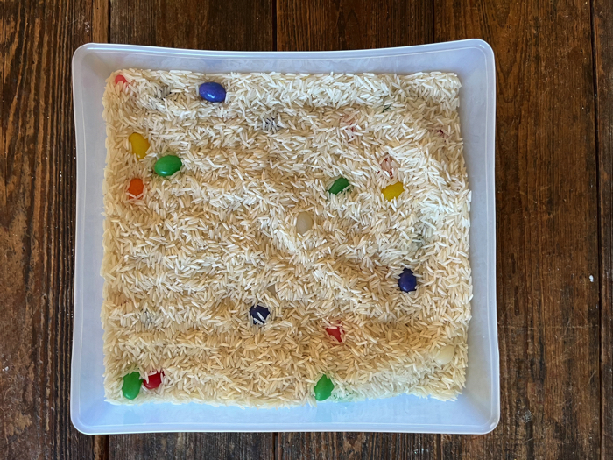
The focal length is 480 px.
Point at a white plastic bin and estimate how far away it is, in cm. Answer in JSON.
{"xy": [301, 418], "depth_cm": 33.1}
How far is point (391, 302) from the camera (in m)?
0.34
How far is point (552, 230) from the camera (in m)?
0.35
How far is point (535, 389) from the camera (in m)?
0.35
